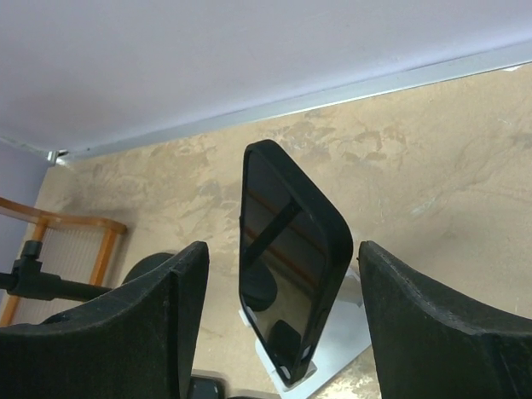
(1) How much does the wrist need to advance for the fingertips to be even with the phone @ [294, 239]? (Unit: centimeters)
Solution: 1.0 cm.
